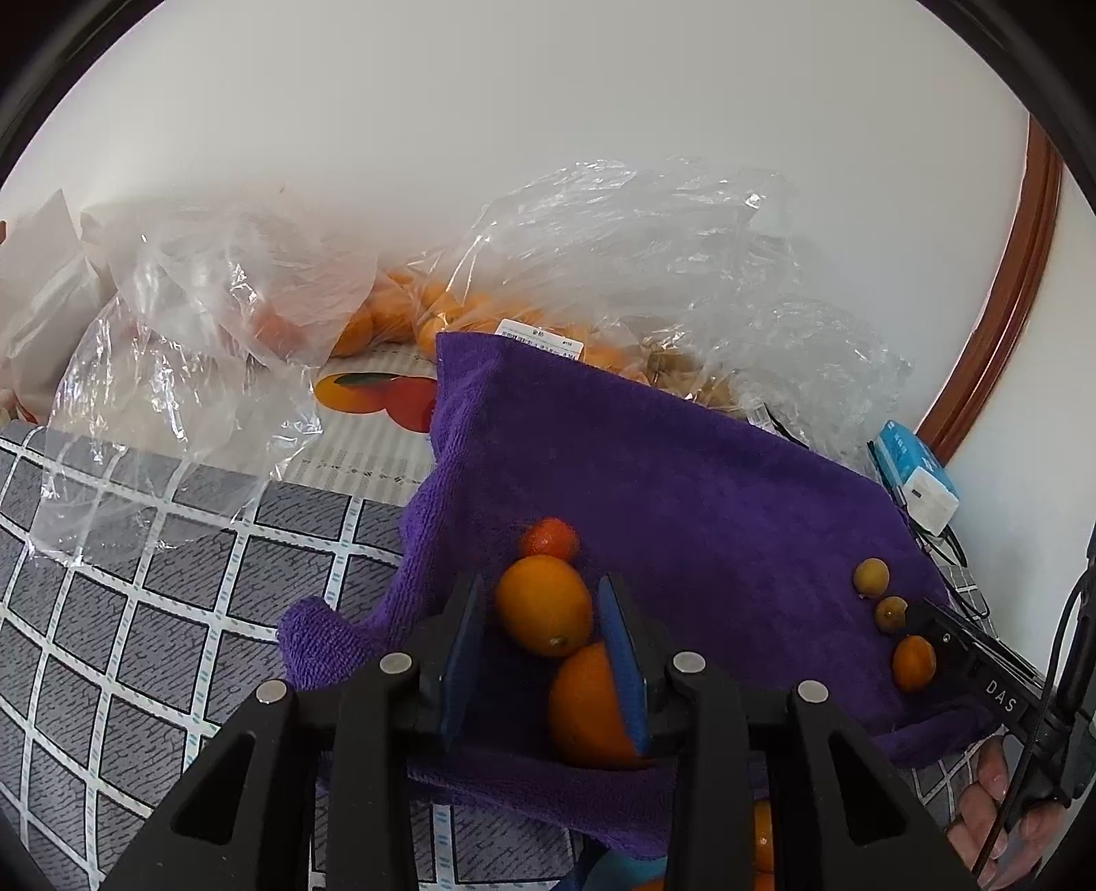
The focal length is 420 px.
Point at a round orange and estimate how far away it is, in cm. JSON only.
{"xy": [542, 601], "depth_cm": 12.2}
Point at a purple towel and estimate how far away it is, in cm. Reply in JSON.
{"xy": [736, 533], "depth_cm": 22.0}
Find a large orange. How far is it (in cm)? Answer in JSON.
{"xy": [583, 706], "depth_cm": 9.8}
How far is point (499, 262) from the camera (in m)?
0.263
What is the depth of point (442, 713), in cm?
6.7
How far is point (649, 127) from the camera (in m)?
0.246
